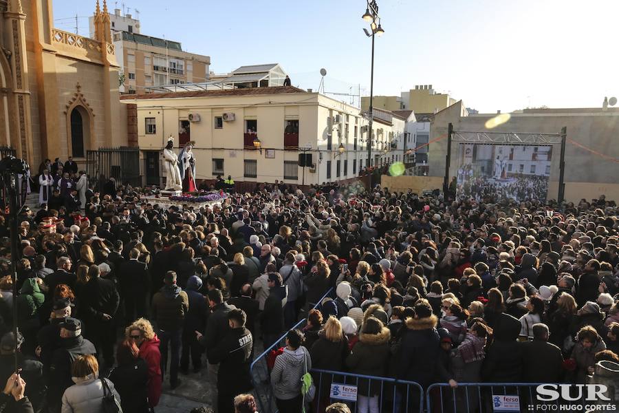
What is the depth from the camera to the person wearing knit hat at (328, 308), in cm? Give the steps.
Edges: (325, 297), (325, 320)
Actual size across the line of sight ≈ 28.6 cm
Size in the image = 320 - 297 = 23 px
Focal length ≈ 420 px
Depth = focal length · actual size / size in the image = 420 · 28.6 / 23 = 522.3 cm
